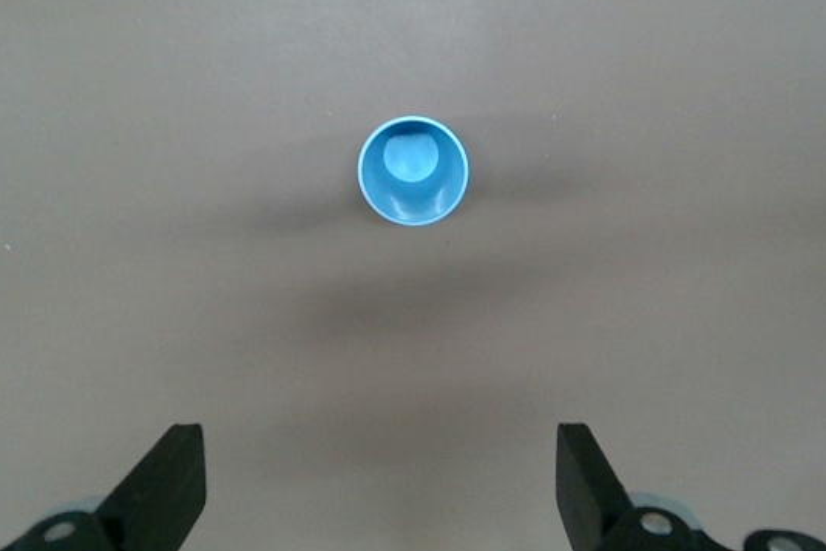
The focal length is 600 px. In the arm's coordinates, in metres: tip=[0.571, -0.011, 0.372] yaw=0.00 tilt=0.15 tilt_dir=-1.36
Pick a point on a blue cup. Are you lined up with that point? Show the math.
Blue cup: at (413, 169)
Spot straight below the gripper: (394, 187)
Error right in the picture ≈ 0.016 m
Error up in the picture ≈ 0.012 m
Picture right, in the arm's axes = (cos(yaw), sin(yaw)) = (cos(0.00), sin(0.00)) = (1.000, 0.000)
Picture up, in the arm's axes = (-sin(yaw), cos(yaw)) = (0.000, 1.000)
Move = error right * picture right + error up * picture up = 0.016 * (1.000, 0.000) + 0.012 * (0.000, 1.000) = (0.016, 0.012) m
Goal = tip + move = (0.571, -0.011) + (0.016, 0.012) = (0.587, 0.001) m
Distance to move = sqrt(0.016^2 + 0.012^2) = 0.02000 m
Lined up (within 0.02 m)? 0.02000 >= 0.02, so no
